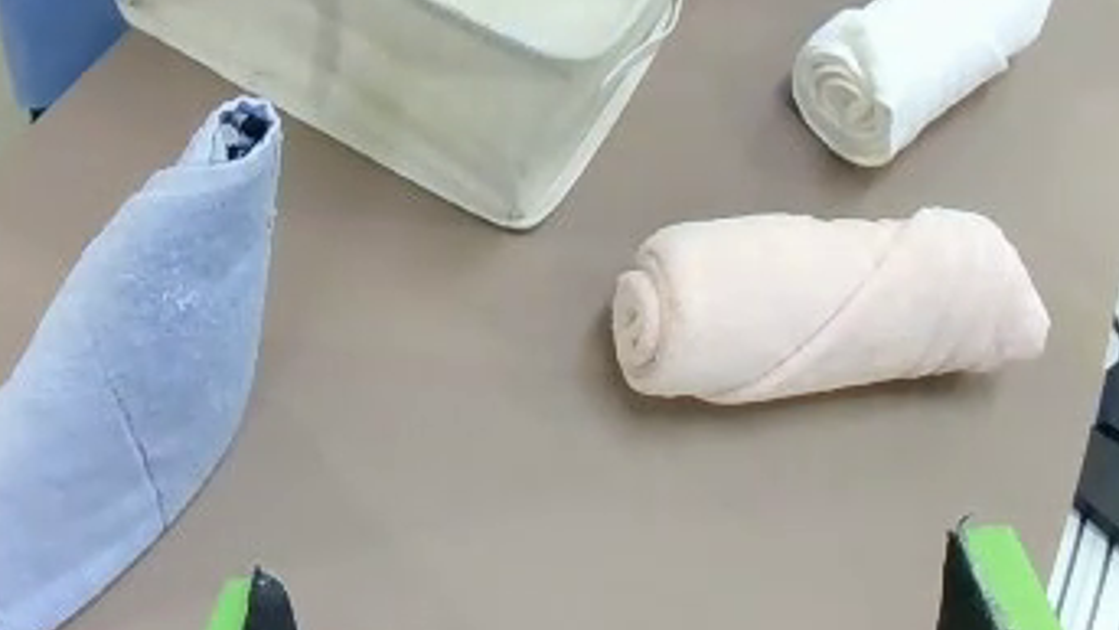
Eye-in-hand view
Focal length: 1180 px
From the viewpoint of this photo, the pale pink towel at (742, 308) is 54.1 centimetres away.
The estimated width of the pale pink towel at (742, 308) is 8.5 centimetres.
